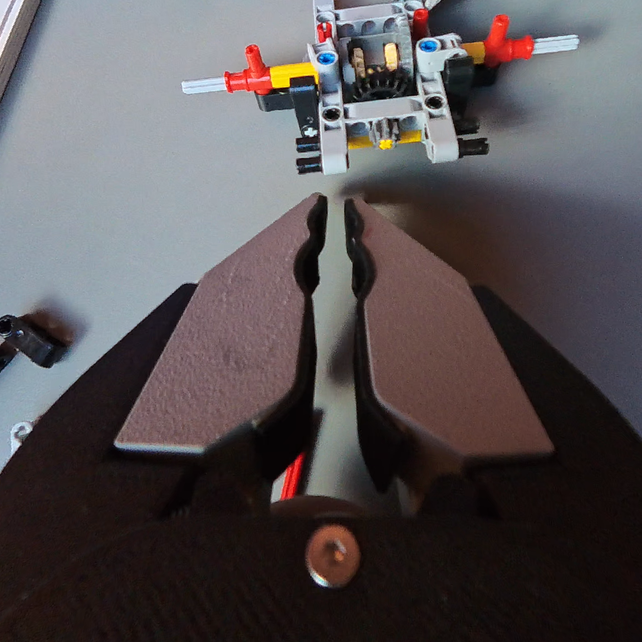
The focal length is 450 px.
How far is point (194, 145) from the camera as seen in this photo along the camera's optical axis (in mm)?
162

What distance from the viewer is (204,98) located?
16.3cm

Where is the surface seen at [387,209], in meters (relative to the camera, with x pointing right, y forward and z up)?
(0.024, 0.152, 0.040)

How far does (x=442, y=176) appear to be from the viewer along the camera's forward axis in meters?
0.150

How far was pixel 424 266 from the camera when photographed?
0.325ft

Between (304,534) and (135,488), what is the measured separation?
0.025 m

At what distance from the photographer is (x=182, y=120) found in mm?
164

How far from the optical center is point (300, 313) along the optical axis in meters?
0.090

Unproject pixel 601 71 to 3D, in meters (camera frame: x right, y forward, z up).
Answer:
(0.102, 0.145, 0.091)

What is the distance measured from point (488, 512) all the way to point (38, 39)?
0.231 m

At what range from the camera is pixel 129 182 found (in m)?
0.165

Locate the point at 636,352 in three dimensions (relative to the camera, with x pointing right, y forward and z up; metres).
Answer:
(0.098, 0.139, -0.008)

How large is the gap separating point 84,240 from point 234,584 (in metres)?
0.148

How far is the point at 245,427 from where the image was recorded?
72mm

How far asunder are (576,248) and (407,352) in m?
0.097

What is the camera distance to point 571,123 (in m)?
0.145
